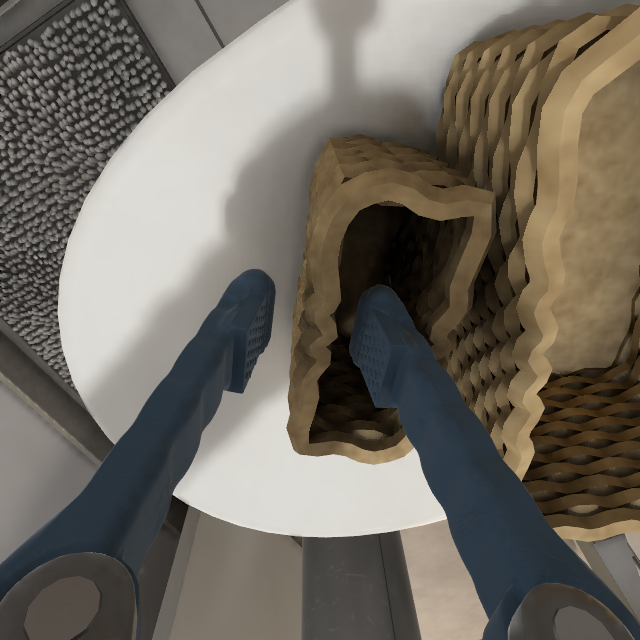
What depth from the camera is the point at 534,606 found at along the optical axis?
0.07m

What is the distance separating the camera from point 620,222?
0.24 meters

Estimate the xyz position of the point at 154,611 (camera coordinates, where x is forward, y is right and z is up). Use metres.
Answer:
(0.837, -0.312, -0.550)

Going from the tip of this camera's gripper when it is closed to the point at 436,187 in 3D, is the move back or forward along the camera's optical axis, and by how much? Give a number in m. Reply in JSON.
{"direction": "back", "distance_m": 0.037}

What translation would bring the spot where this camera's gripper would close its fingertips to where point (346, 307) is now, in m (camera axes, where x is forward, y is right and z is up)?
(0.085, 0.018, 0.006)

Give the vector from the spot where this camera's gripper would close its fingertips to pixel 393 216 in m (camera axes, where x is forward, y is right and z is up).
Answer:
(0.059, 0.042, 0.053)

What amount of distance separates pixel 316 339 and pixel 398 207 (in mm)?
107

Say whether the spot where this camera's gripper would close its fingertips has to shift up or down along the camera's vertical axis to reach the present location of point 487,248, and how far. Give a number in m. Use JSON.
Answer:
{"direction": "up", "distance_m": 0.022}

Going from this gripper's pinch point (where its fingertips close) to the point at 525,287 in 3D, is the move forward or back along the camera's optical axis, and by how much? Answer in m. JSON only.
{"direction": "back", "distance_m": 0.035}

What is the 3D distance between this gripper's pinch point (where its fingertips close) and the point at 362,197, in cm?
5.6

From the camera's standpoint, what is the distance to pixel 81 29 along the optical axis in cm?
58.0

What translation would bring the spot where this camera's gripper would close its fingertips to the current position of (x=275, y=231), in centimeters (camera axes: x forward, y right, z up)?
(6.5, -2.2, 4.6)

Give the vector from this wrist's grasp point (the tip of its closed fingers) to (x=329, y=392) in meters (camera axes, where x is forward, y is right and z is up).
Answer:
(0.042, 0.007, -0.037)

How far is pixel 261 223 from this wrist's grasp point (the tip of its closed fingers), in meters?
0.09

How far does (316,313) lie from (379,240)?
101mm

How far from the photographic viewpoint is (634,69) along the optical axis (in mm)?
205

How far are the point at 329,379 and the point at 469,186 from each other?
0.12 m

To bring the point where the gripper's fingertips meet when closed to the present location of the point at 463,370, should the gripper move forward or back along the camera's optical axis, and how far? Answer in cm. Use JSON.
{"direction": "forward", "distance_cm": 4.9}

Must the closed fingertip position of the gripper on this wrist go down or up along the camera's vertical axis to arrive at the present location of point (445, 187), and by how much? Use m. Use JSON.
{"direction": "up", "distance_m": 0.041}

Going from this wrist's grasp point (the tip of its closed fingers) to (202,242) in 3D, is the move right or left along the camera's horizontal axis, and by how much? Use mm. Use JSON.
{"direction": "left", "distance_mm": 62}
